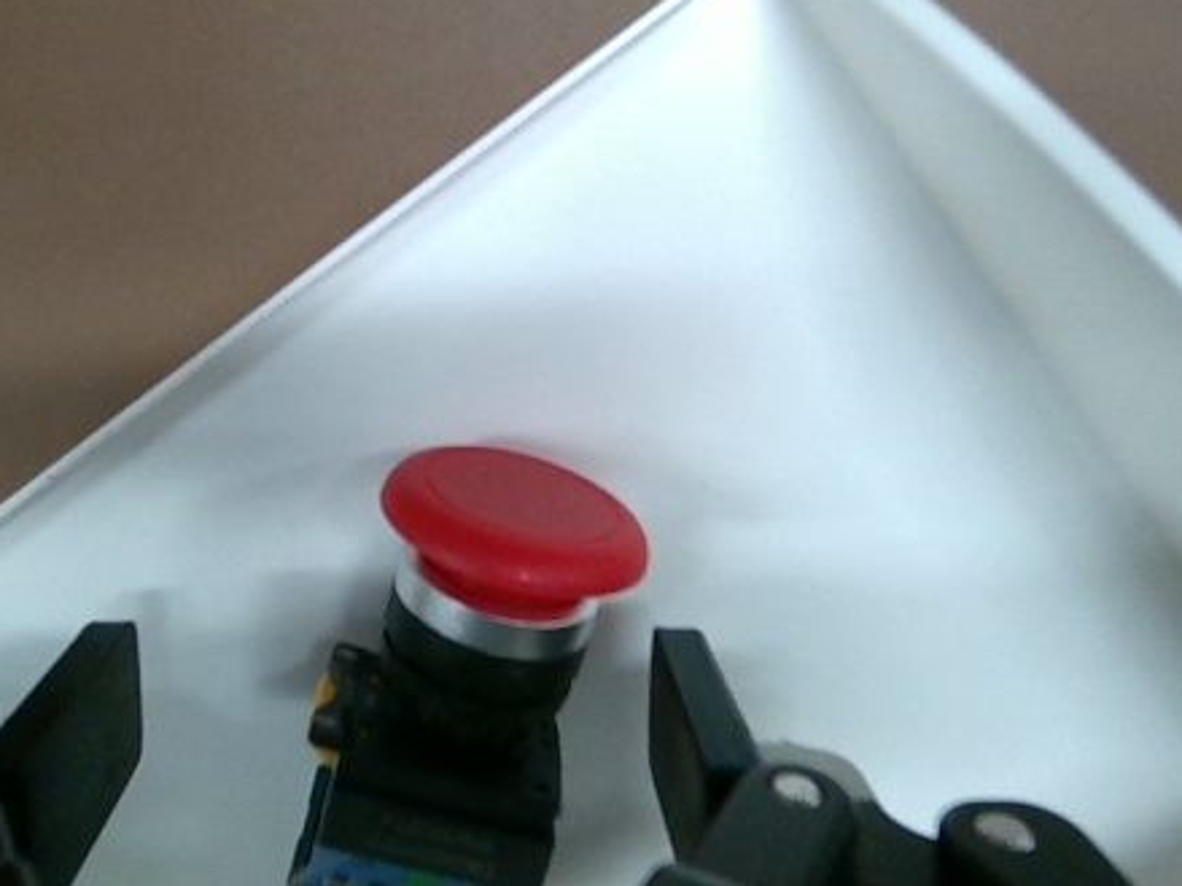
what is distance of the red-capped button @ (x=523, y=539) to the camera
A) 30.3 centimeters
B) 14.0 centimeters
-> B)
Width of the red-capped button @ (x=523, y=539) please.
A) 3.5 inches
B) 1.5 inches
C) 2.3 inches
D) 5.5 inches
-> B)
